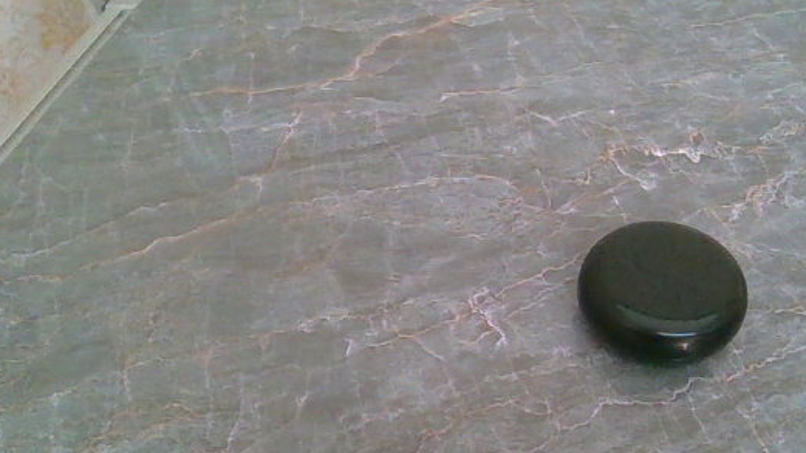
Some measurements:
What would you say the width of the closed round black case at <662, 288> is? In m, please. 0.049 m
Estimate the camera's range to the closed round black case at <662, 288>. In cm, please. 17.6 cm
